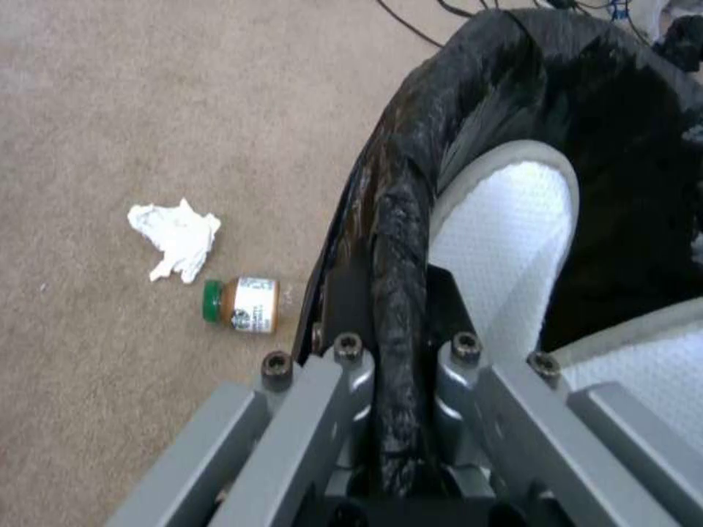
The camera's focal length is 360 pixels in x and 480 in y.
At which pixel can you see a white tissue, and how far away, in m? (176,236), 0.488 m
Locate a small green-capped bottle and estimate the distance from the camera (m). (242,302), 0.439 m
